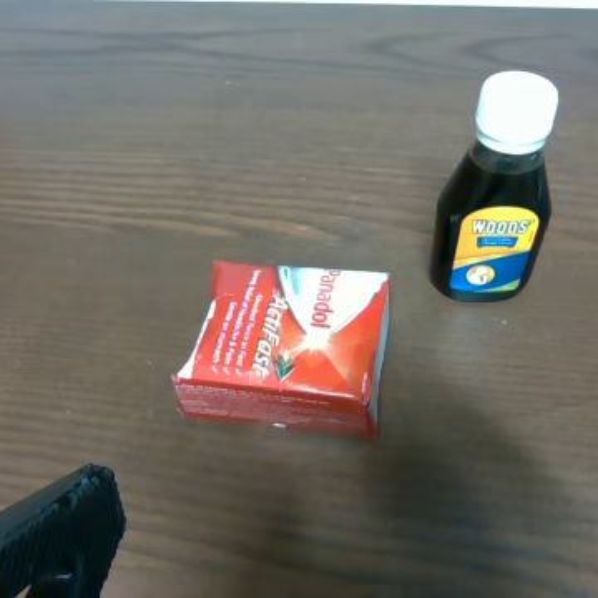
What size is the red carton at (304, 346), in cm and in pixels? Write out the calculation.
True size ≈ 7.7 cm
Endpoints: (199, 335), (383, 355)
Size in pixels = sqrt((383 - 199)^2 + (355 - 335)^2) = 185 px
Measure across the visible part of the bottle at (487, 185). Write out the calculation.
True size ≈ 4.3 cm
Endpoints: (448, 181), (547, 192)
Size in pixels = sqrt((547 - 448)^2 + (192 - 181)^2) = 100 px
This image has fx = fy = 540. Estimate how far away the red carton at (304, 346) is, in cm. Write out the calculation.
Distance = focal length * true size / size in pixels = 540 * 7.7 / 185 = 22.5 cm
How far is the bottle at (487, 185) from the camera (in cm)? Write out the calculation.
Distance = focal length * true size / size in pixels = 540 * 4.3 / 100 = 23.2 cm
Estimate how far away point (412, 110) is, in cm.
40.8
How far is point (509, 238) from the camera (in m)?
0.248
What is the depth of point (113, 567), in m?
0.200
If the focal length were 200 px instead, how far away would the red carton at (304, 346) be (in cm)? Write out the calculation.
Distance = focal length * true size / size in pixels = 200 * 7.7 / 185 = 8.3 cm
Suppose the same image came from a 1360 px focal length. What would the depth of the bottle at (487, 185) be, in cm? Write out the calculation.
Distance = focal length * true size / size in pixels = 1360 * 4.3 / 100 = 58.5 cm
